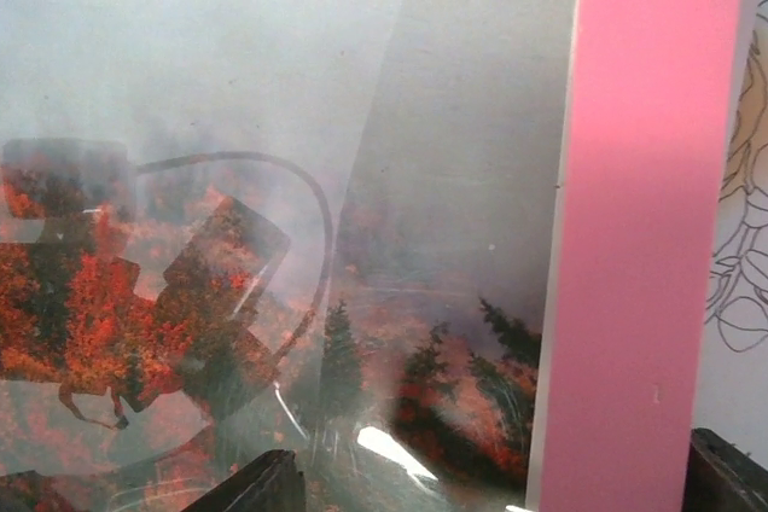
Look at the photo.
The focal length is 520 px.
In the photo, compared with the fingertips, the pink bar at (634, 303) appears higher.
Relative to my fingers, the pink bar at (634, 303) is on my right.
